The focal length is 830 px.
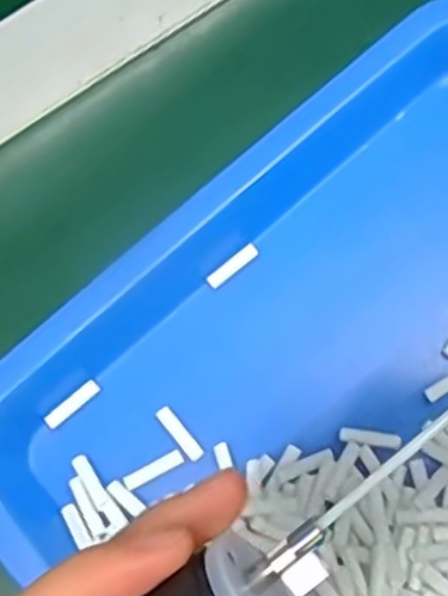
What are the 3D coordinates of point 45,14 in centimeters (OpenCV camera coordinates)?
(-7.6, -12.1, 36.1)

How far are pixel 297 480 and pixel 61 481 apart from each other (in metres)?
0.087

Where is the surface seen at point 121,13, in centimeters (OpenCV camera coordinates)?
(-4.4, -12.3, 36.2)

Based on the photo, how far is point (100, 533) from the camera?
305 millimetres

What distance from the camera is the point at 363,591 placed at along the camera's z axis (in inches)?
11.15

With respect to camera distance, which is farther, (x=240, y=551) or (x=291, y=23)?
(x=291, y=23)

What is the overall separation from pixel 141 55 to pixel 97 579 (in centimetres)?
25.5

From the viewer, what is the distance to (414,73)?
33.3 centimetres

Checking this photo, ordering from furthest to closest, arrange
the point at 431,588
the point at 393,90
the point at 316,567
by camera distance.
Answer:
the point at 393,90 > the point at 431,588 > the point at 316,567

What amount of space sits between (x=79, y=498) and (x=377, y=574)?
4.37 inches

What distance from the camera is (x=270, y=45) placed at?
0.361m

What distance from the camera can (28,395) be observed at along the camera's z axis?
316 millimetres

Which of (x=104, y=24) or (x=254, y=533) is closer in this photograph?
(x=254, y=533)

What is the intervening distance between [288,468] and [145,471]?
0.053 meters

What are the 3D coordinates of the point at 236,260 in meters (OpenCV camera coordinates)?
(0.005, -0.015, 0.331)

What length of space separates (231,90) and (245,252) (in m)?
0.078

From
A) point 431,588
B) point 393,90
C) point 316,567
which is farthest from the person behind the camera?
point 393,90

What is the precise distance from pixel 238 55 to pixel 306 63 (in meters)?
0.031

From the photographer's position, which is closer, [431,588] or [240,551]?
[240,551]

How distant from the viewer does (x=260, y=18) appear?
359 mm

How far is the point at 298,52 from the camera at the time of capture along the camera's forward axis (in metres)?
0.362

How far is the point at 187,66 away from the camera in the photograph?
35.8 cm

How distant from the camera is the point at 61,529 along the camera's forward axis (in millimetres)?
304
